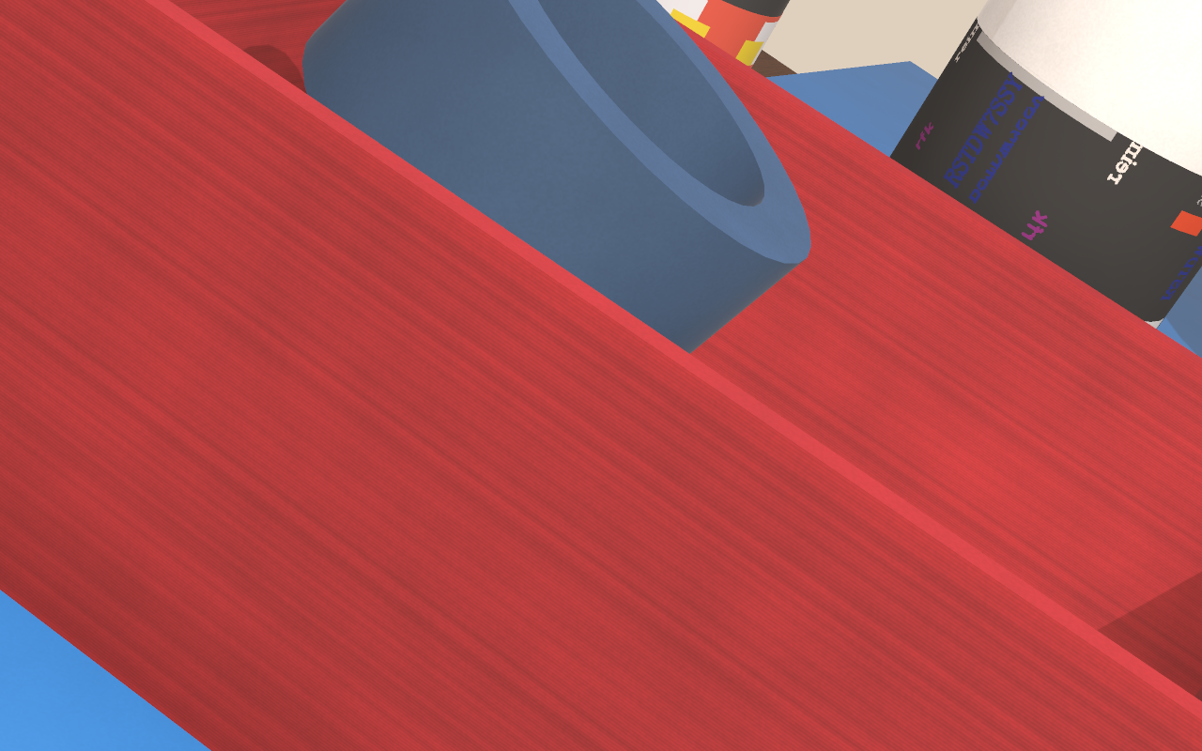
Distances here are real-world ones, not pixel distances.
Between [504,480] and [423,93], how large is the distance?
0.084 m

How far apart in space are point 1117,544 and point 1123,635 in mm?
25

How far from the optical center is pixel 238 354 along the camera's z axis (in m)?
0.340

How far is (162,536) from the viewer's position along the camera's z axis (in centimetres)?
35.6

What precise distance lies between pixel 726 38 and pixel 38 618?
29.8 centimetres

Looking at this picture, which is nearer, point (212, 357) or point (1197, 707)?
point (1197, 707)

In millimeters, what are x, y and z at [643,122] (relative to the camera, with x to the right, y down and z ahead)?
(10, -59, 445)

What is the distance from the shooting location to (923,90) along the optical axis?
1191 millimetres

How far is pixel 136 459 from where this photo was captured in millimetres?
354

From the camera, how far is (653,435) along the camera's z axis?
31.5cm

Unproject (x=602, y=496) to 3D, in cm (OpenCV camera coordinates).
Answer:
(0.0, 2.0, 32.1)

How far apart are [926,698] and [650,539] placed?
52 mm

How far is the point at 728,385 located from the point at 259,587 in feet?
0.326

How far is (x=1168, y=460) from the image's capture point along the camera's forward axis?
47.9cm

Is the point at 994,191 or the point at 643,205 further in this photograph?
the point at 994,191

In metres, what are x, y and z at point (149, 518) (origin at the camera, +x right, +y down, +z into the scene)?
(-0.084, 0.027, 0.356)

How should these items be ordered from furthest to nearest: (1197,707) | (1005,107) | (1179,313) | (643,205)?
(1179,313) > (1005,107) > (643,205) > (1197,707)

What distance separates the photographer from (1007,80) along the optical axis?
1.612 feet

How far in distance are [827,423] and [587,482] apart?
0.199 m

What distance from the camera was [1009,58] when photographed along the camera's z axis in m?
0.492

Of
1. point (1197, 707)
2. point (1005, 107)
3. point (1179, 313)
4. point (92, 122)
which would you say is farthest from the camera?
point (1179, 313)

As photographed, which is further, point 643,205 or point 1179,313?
point 1179,313

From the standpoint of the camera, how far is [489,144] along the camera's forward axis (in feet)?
1.184
